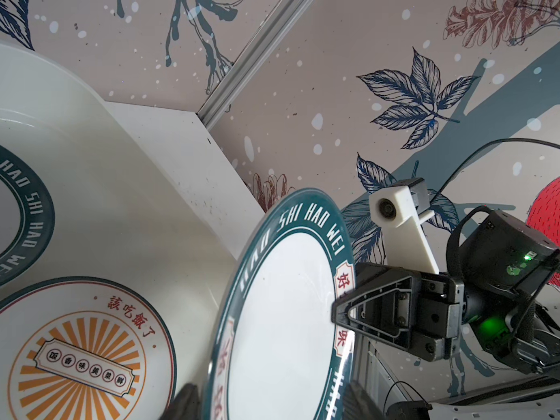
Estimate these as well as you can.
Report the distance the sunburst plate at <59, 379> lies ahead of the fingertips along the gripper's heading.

10.7 centimeters from the fingertips.

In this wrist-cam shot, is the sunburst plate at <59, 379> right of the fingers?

no

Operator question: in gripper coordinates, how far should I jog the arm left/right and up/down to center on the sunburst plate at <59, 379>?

You'd move 18.6 centimeters left and 12.9 centimeters down.

